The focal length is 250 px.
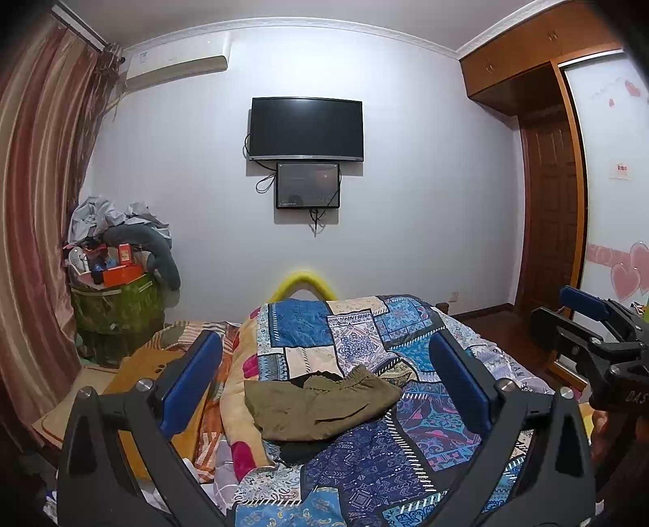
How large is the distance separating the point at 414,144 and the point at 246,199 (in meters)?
1.241

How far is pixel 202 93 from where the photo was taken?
1.271 meters

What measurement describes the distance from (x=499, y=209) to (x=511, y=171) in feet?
1.497

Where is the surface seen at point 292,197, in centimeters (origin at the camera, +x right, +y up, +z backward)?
(-20.0, 39.0, -145.8)

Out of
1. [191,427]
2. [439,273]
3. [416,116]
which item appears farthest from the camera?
[439,273]

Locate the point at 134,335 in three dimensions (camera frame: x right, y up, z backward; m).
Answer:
(-1.081, -0.414, -1.061)

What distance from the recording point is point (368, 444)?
34.8cm

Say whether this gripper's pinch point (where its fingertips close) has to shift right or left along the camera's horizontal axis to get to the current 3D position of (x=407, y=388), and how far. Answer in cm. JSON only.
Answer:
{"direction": "right", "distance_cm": 17.3}

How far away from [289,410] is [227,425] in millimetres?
143

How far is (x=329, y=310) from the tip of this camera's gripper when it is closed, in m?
0.791

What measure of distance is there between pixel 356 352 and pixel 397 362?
18.0 centimetres

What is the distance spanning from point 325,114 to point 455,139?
1086 mm

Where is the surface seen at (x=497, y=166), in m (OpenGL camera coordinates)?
(1.589, 0.884, -1.777)

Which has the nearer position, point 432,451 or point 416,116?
point 432,451

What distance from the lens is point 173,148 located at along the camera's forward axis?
1319mm

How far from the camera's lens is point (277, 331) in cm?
78.7

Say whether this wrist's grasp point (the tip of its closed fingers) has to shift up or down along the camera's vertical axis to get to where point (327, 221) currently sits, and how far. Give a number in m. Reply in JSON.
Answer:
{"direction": "up", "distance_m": 0.297}

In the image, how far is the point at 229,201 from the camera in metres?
1.466

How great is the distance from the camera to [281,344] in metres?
0.744

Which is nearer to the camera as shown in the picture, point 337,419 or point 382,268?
point 337,419

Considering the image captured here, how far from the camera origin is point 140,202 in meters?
1.269

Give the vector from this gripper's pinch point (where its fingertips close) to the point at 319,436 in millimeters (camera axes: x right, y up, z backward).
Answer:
(-12, -305, -269)

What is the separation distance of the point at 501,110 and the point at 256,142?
2263 millimetres

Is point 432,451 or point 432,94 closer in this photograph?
point 432,451

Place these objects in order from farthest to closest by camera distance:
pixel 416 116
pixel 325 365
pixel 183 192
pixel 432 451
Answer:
pixel 416 116 → pixel 183 192 → pixel 325 365 → pixel 432 451

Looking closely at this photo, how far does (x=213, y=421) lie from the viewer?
47.5 centimetres

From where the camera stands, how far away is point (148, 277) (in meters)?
1.279
